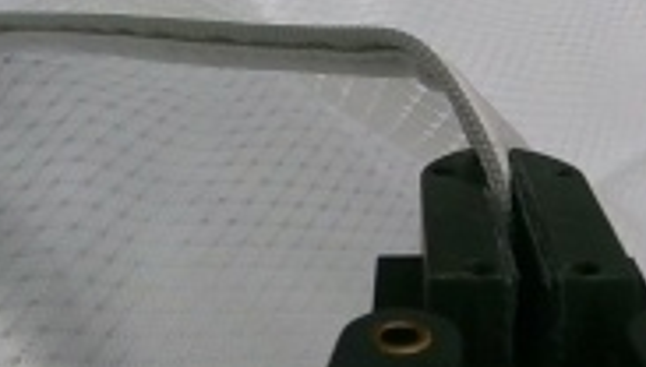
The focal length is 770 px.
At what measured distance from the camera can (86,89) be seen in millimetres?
212

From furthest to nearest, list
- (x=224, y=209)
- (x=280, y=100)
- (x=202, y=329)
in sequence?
(x=280, y=100) → (x=224, y=209) → (x=202, y=329)

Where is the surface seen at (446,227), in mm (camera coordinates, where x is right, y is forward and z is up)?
(14, 88, -5)

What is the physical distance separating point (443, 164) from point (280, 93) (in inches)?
4.98

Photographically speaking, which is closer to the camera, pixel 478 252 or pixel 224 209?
pixel 478 252

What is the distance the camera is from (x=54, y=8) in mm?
225

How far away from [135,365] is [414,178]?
0.099 metres

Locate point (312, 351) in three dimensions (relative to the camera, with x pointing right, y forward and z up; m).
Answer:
(-0.002, 0.189, -0.041)

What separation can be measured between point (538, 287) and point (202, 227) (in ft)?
0.436

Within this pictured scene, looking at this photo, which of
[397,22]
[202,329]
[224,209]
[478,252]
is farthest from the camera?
[397,22]

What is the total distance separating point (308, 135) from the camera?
0.228 meters

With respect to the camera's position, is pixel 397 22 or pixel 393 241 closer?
pixel 393 241

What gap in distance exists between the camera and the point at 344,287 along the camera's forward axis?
0.202 m

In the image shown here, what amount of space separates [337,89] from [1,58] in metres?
0.092

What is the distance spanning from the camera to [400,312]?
74 mm

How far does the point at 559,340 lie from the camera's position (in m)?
0.074

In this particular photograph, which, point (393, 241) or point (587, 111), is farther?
point (587, 111)

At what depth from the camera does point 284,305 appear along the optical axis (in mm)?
195

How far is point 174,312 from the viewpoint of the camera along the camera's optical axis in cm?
18.6

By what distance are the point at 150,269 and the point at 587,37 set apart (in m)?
0.216

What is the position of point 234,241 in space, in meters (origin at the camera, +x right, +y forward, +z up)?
(-0.022, 0.202, -0.015)

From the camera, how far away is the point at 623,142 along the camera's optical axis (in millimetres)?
281

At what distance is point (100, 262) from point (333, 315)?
0.186 ft
